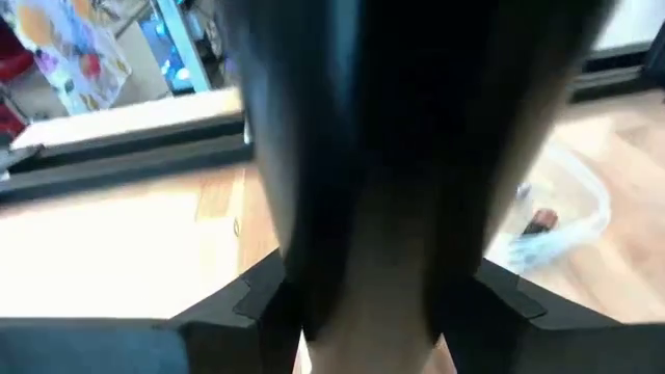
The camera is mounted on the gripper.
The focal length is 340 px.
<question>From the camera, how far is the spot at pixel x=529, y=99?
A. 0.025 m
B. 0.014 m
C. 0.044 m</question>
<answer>C</answer>
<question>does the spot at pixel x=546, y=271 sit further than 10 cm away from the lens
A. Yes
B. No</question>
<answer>A</answer>
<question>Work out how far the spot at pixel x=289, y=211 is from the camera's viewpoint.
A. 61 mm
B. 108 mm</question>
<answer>A</answer>
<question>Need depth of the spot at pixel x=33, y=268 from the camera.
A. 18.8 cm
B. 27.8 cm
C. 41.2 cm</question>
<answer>B</answer>
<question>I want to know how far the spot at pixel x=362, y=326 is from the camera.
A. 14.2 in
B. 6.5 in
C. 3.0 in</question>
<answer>C</answer>
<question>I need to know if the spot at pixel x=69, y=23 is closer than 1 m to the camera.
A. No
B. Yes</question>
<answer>A</answer>
